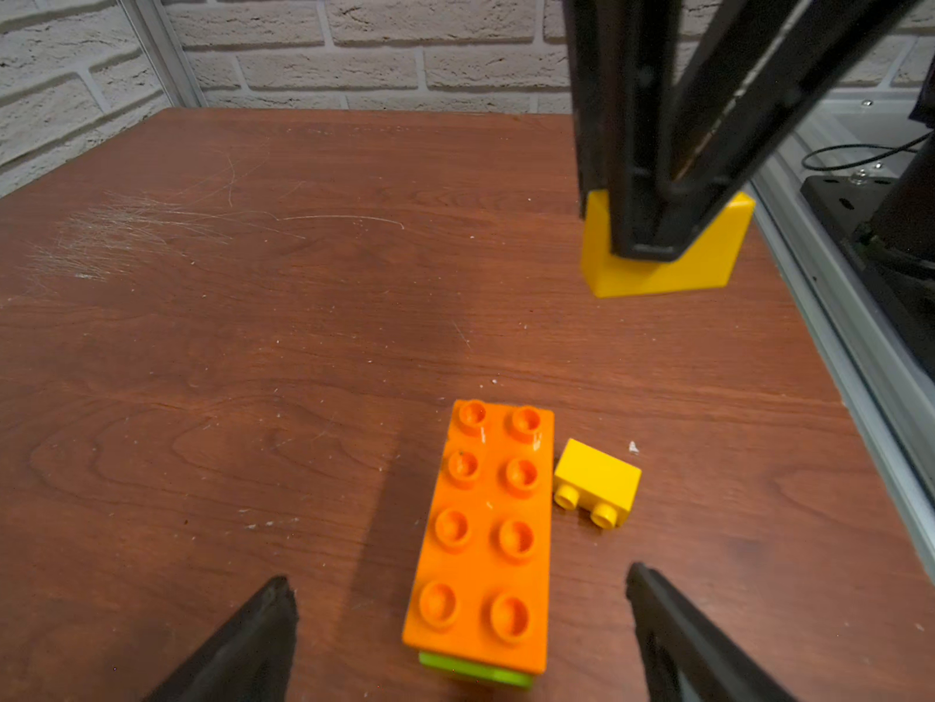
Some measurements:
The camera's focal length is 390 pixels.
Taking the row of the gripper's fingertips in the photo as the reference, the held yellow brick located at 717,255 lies above it.
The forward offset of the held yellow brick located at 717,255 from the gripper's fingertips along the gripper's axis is 3 centimeters.
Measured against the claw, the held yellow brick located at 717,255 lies right.
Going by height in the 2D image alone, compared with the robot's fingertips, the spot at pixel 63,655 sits lower.
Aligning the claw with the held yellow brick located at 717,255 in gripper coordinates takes 6 centimeters to the right and 7 centimeters up.
